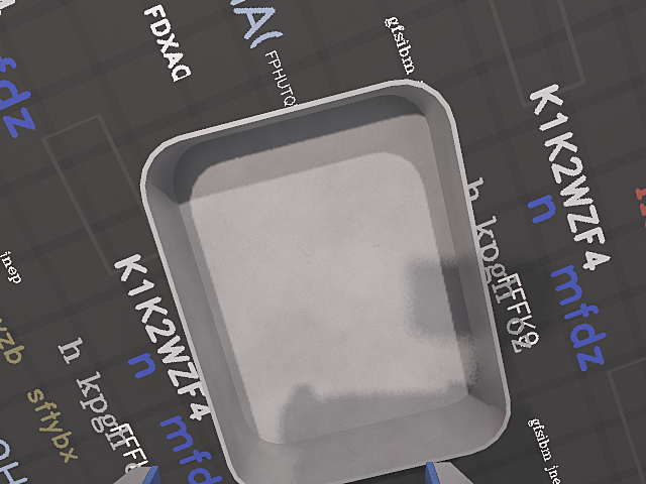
Prompt: Distance from camera to the point at column 210, row 72: does it exceed 100mm?
Response: Yes

Prompt: Distance from camera to the point at column 45, row 466: does it exceed 200mm?
Response: Yes

Prompt: Distance from camera to the point at column 497, row 52: does it exceed 110mm?
Response: Yes

Prompt: Distance from camera to the point at column 178, row 98: does it exceed 200mm?
Response: Yes

Prompt: Distance from camera to the tray at column 332, row 285: does it exceed 120mm?
Response: Yes

Prompt: Distance from camera to the point at column 61, row 312: does it exceed 200mm?
Response: Yes

